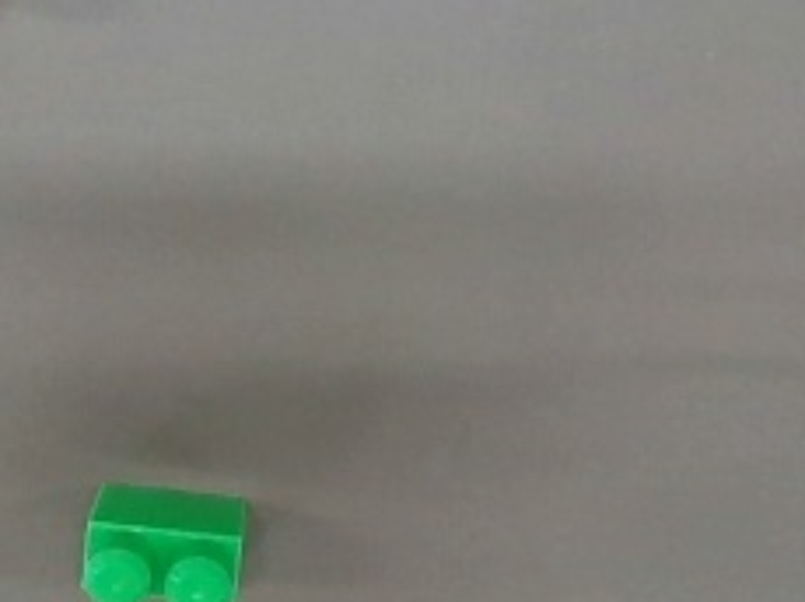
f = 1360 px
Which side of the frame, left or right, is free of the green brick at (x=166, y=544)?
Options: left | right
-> right
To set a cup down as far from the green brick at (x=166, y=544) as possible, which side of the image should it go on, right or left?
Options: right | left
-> right
